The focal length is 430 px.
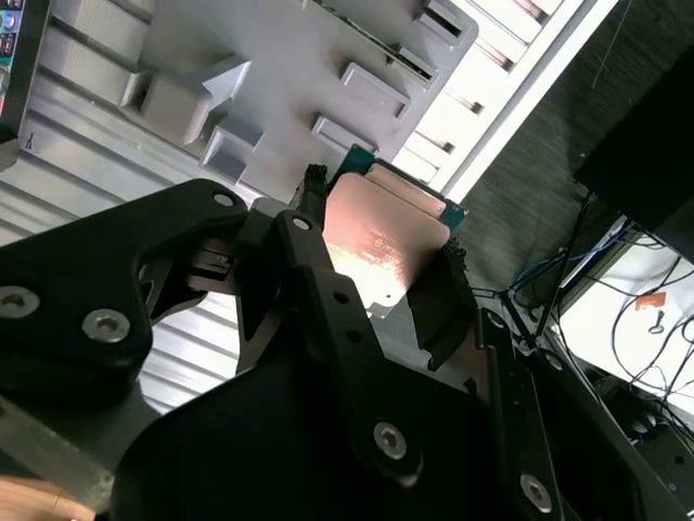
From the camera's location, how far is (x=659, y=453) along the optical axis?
1710 mm

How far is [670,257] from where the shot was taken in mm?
1263

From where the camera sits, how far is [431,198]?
0.139 m

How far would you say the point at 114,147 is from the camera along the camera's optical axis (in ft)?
1.232

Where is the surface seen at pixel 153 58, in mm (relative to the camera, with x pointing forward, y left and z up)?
(335, 150, 157)

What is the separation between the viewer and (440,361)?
0.410 ft

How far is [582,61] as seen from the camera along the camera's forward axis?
3.626 ft

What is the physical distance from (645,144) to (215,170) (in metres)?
1.162

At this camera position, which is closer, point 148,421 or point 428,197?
point 148,421

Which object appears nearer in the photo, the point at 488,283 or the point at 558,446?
the point at 558,446

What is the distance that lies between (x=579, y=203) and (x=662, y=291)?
0.382 m

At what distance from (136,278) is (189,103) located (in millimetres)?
173

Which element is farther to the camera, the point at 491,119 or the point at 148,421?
the point at 491,119

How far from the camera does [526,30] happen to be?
0.333m

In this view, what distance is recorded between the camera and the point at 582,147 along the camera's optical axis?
48.16 inches

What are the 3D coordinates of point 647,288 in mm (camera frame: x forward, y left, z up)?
(1321, -939, -92)

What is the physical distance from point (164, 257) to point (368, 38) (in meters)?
0.294

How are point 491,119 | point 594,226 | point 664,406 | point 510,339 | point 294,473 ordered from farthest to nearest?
point 664,406, point 594,226, point 491,119, point 510,339, point 294,473

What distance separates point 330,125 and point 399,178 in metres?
0.234

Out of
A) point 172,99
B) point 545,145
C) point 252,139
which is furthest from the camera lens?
point 545,145

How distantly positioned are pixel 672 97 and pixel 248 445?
1385mm

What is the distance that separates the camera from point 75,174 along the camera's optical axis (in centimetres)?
38.8

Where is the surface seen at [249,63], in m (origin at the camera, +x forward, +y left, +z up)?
(0.337, 0.075, 0.153)
